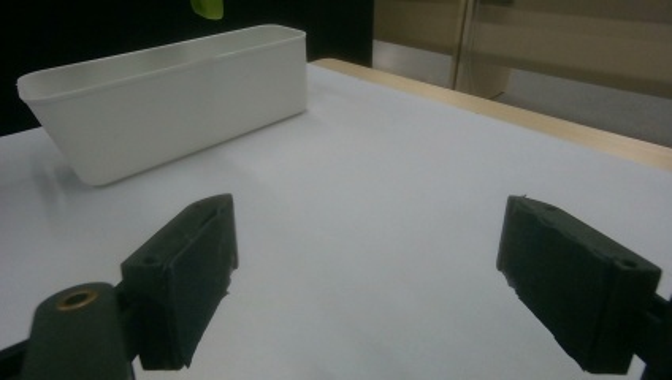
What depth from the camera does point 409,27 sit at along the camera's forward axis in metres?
1.873

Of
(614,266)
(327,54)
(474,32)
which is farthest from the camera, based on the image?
(474,32)

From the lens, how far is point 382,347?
194 mm

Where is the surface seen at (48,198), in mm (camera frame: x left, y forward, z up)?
(276, 328, -9)

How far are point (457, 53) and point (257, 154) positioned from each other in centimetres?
166.2

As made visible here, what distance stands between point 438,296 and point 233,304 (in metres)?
0.131

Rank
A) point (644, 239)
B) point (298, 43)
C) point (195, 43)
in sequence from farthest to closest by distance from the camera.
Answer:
point (195, 43), point (298, 43), point (644, 239)

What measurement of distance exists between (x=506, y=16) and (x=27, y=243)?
178.1 centimetres

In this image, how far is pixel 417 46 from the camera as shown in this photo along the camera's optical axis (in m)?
1.904

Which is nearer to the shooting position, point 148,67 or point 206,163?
point 206,163

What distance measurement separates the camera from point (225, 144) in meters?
0.395

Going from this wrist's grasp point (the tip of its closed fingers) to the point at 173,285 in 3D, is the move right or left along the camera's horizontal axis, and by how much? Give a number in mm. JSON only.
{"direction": "left", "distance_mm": 38}

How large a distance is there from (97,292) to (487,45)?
6.180ft

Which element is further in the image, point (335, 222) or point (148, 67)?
point (148, 67)

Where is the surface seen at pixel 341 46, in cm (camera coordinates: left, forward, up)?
(-2.2, 128.6, 53.5)

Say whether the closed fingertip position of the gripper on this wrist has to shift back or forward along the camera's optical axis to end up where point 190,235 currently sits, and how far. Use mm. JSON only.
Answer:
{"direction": "back", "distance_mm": 41}

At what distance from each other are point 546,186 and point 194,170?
337mm

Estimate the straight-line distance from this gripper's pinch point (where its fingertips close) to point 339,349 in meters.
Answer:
0.118

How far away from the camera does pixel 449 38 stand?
1.744m

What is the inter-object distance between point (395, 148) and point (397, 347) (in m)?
0.222

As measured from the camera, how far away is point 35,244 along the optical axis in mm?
277

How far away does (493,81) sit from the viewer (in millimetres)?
2075

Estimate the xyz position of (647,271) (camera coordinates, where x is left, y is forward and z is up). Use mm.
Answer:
(-57, 63, -15)

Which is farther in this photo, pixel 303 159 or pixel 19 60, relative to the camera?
pixel 19 60

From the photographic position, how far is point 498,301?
213mm

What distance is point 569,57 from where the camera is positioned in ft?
4.612

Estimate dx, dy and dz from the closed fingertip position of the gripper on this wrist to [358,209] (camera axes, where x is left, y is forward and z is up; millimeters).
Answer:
(-11, 179, -10)
